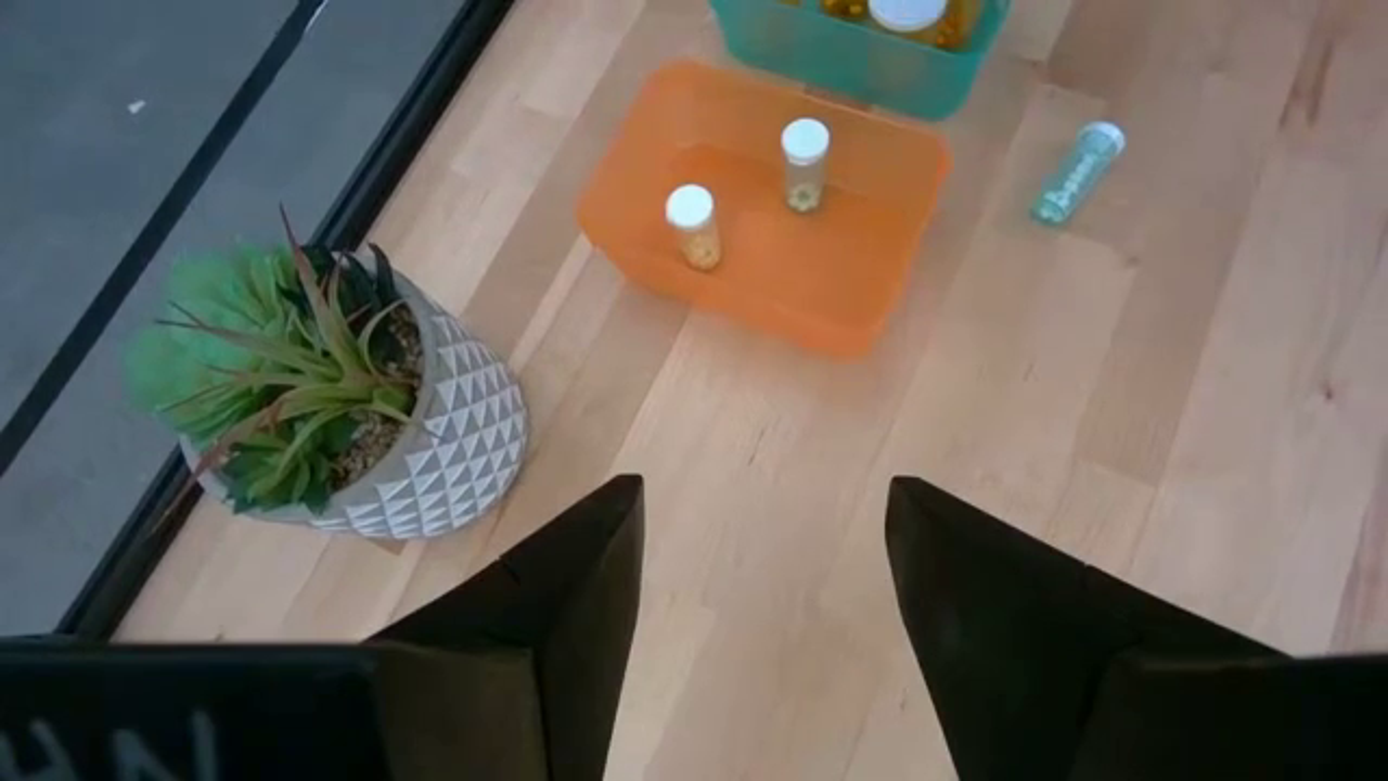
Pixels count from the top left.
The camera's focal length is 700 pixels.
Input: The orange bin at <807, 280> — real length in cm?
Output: 19.4 centimeters.
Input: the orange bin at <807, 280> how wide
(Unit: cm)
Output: 13.4 centimeters.
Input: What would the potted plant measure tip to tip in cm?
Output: 18.6 centimeters.
